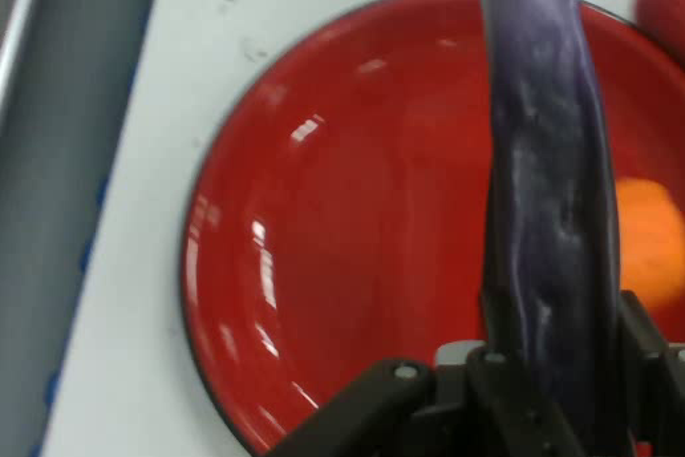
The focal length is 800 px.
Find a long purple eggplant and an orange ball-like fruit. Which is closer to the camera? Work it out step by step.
Long purple eggplant: at (543, 176), depth: about 16.6 cm
Orange ball-like fruit: at (657, 243), depth: about 31.0 cm
Depths: 16.6 < 31.0
Closer: long purple eggplant
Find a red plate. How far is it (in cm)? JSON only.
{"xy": [345, 258], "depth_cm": 35.2}
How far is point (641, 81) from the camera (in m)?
0.36
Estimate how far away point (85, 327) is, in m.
0.36
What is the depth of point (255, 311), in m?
0.35
